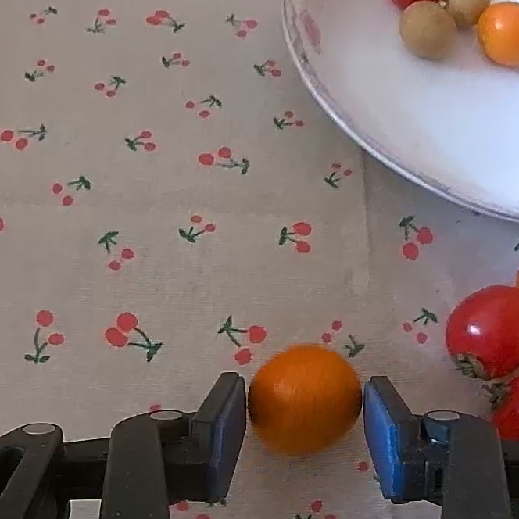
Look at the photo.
the mandarin at <304, 398> grasp width: 31 millimeters
the cherry-print cloth vs the mandarin at <304, 398> farther: The cherry-print cloth
point-to-point distance the cherry-print cloth at <66, 187>–the red tomato at <491, 327>: 160 millimeters
sensor-to-red tomato at <491, 327> distance: 185 millimeters
